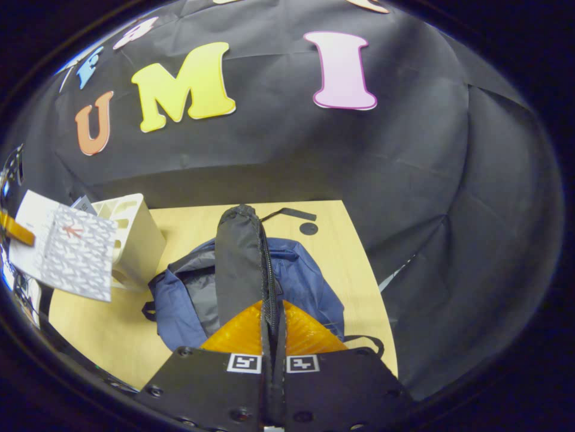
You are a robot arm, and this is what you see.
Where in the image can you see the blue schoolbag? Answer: 305,281
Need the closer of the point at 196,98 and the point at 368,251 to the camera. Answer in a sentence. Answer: The nearer one is the point at 196,98.
